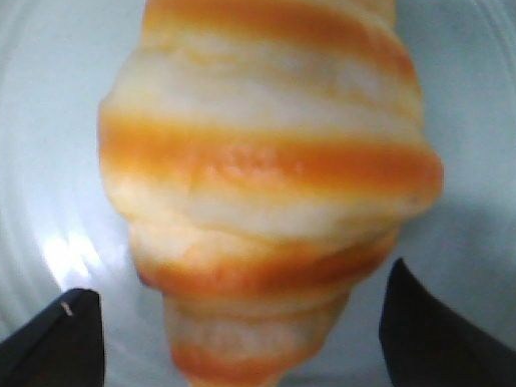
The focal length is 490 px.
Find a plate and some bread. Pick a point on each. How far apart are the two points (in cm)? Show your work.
Plate: at (22, 39), depth ≈ 14.5 cm
Bread: at (269, 161), depth ≈ 10.1 cm
Difference in the image plane ≈ 7.8 cm
Depth difference = 14.5 - 10.1 = 4.4 cm
Straight-line distance = √(difference in the image plane² + depth difference²) = √(7.8² + 4.4²) = 9.0 cm
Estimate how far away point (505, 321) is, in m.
0.138
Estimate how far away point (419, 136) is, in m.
0.113
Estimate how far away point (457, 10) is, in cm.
14.4
